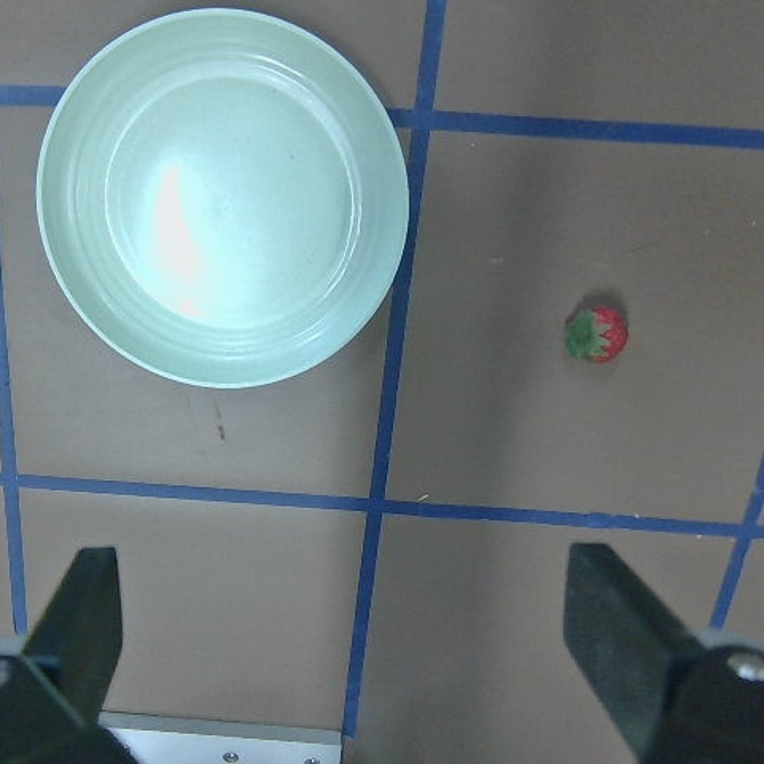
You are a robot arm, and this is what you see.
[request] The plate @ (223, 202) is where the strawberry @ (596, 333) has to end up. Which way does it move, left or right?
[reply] Left.
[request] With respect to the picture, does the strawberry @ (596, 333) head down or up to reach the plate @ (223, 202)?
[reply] Up.
